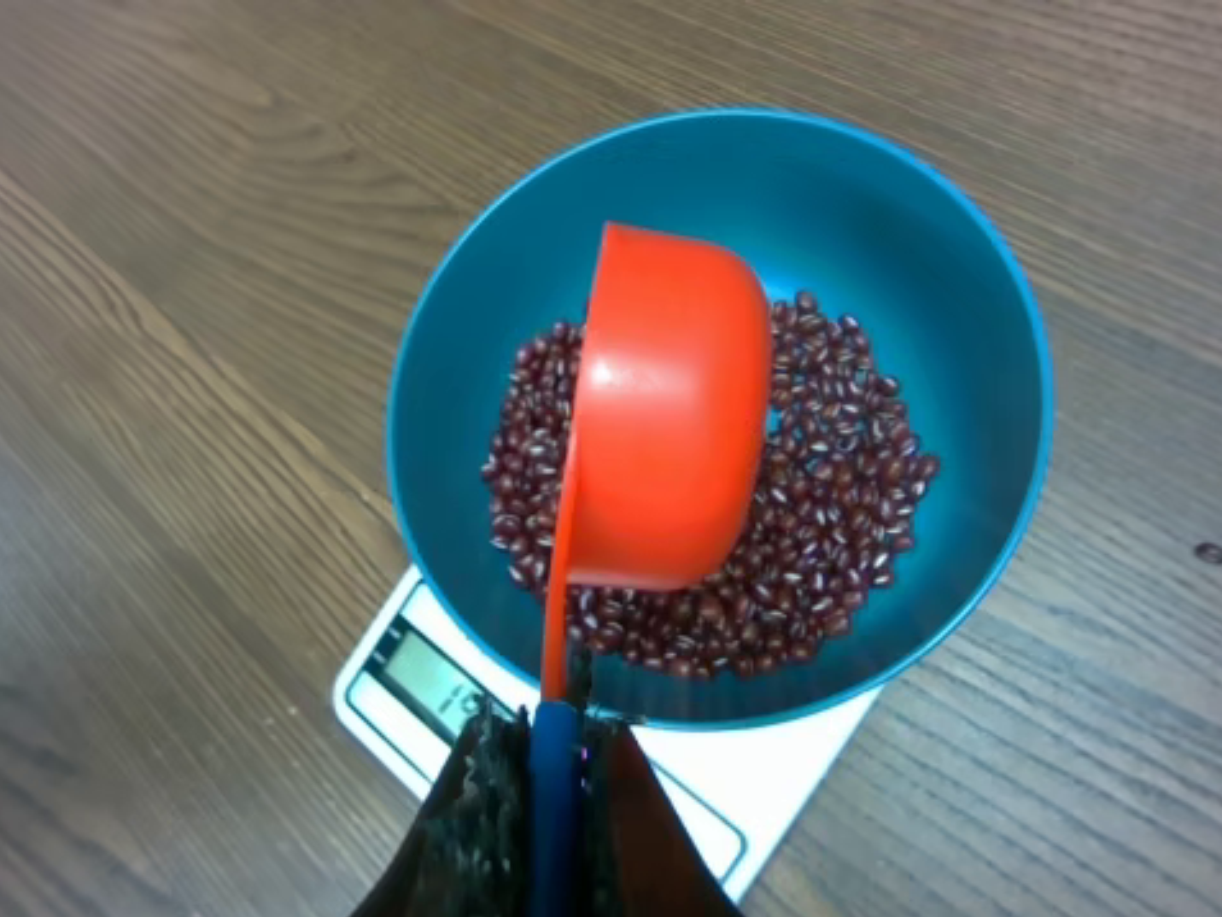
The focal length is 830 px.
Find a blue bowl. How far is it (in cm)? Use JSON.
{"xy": [777, 183], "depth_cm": 24.7}
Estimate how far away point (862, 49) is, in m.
0.352
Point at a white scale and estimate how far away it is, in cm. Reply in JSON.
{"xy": [418, 669], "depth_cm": 29.8}
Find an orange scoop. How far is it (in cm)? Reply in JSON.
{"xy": [669, 411], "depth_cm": 12.3}
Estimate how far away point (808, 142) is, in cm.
22.9
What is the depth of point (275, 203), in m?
0.410
